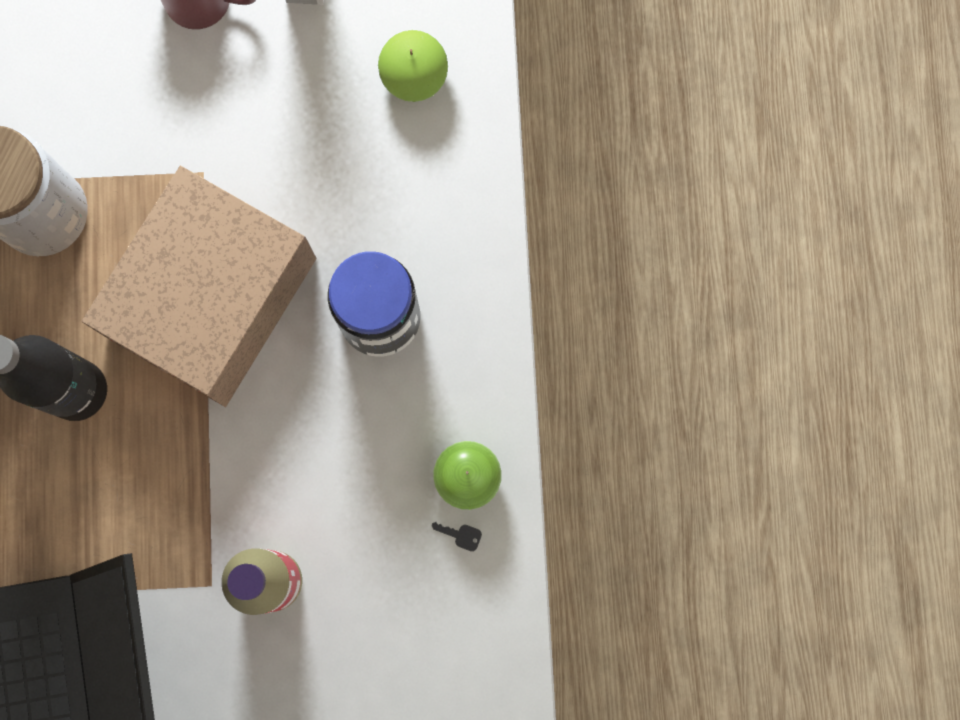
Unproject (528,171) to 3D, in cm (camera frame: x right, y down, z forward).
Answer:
(8.0, -31.1, 232.5)

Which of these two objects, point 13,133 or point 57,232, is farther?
point 57,232

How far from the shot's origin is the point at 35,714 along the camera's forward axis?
50.80 inches

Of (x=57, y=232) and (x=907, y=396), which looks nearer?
(x=57, y=232)

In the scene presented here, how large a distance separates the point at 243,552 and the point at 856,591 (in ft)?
4.259

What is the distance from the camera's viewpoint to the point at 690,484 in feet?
7.371

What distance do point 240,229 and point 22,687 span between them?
1.529ft

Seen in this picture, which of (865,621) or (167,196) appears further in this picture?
(865,621)

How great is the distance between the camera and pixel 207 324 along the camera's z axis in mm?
1266

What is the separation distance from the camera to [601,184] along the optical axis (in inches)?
91.38

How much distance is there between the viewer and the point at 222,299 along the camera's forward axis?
4.163 feet

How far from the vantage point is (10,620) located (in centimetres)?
130.4

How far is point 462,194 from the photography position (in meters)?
1.378

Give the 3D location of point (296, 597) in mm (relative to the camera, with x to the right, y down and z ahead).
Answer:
(-171, 221, 1313)

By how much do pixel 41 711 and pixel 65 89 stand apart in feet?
1.965

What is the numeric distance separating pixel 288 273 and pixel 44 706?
0.456 meters

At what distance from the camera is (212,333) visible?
49.78 inches
